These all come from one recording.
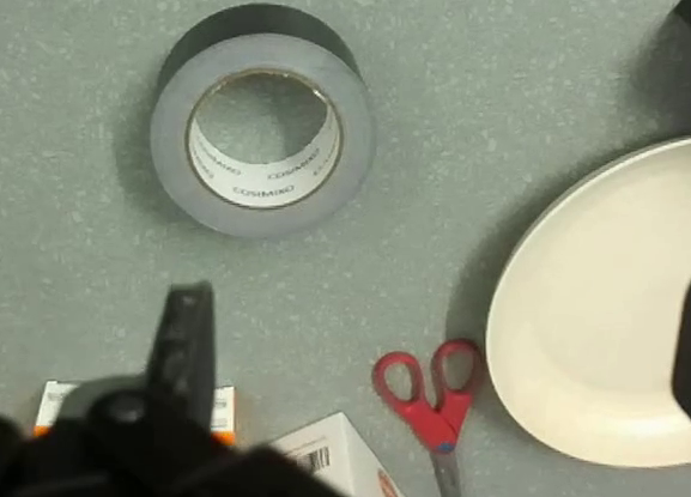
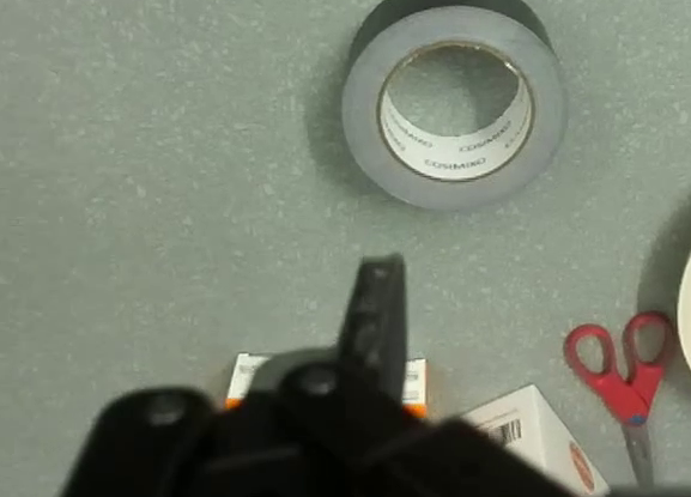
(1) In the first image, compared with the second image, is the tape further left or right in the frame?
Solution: left
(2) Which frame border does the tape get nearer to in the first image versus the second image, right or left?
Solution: left
